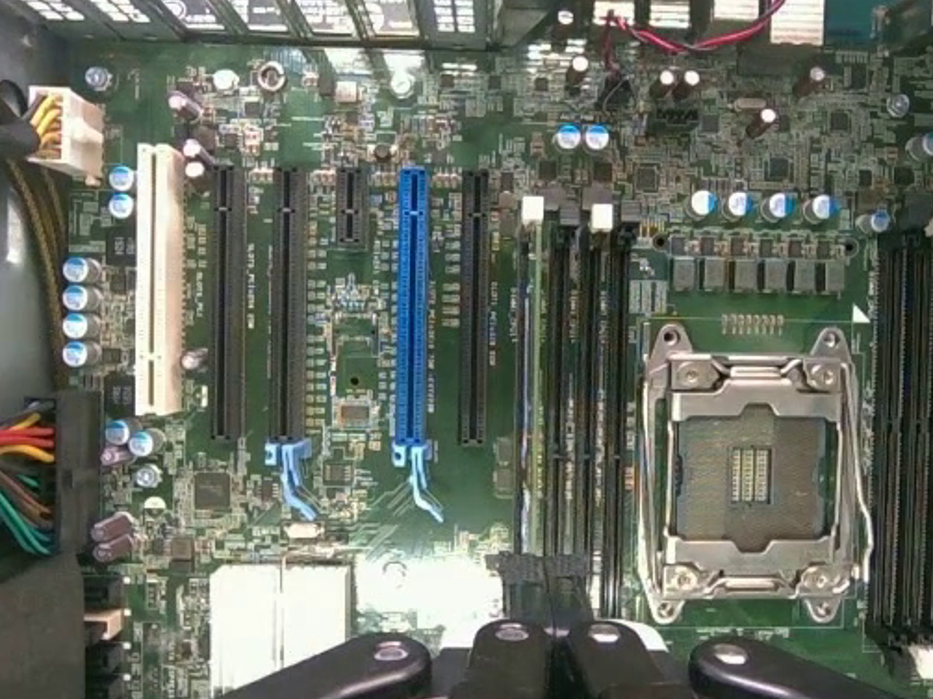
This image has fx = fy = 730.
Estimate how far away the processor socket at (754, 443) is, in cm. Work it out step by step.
Real size ~ 8.3 cm
Edges: (754, 355), (754, 597)
Apparent size = 597 - 355 = 242 px
Depth = focal length * real size / apparent size = 730 * 8.3 / 242 = 25.0 cm
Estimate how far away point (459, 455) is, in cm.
25.0
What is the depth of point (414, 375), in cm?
24.1
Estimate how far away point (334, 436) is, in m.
0.248
